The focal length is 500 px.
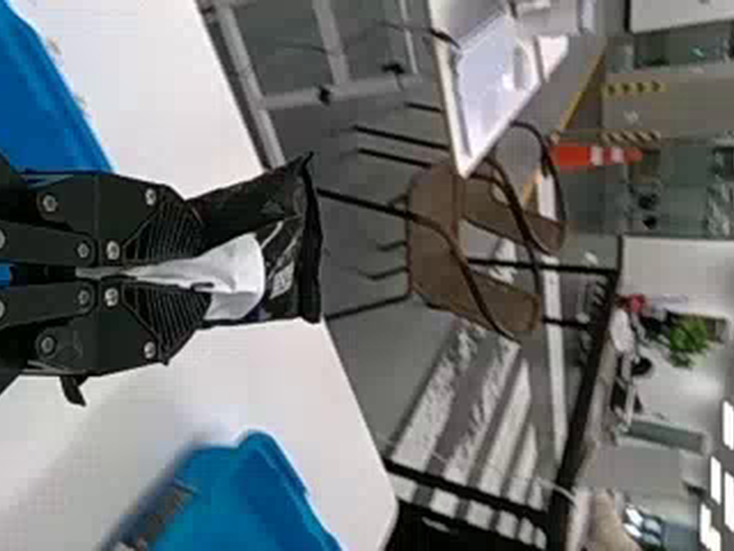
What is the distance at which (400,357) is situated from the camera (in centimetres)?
247.7

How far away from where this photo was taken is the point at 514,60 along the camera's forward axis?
53.44 inches

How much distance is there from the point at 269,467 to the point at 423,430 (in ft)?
8.04

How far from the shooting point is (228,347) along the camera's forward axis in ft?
1.61

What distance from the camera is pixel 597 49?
22.794 feet

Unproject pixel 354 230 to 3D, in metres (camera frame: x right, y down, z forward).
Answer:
(-0.052, -0.182, 2.030)

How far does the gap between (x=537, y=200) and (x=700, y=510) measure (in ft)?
23.54

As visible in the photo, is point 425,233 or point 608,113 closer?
point 425,233

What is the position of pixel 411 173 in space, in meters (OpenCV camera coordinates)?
(0.215, -0.493, 2.399)

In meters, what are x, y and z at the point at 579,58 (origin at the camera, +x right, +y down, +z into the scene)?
(2.591, -2.652, 6.013)

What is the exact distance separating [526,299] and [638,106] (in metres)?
6.84

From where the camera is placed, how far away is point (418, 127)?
241.1cm

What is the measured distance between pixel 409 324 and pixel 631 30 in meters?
8.26

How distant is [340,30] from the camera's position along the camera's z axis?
1.82 m

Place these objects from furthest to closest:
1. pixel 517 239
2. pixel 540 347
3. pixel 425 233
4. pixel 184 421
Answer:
pixel 540 347
pixel 517 239
pixel 425 233
pixel 184 421

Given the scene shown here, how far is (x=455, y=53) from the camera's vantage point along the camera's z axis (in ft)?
3.23

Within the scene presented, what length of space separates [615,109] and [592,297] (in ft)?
9.24

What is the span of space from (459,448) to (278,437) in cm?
299.7

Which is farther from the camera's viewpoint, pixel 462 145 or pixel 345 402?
pixel 462 145

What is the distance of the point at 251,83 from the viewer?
1442 millimetres

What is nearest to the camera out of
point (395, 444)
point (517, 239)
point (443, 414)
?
point (517, 239)

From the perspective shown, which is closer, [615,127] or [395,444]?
[395,444]

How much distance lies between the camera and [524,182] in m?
4.22
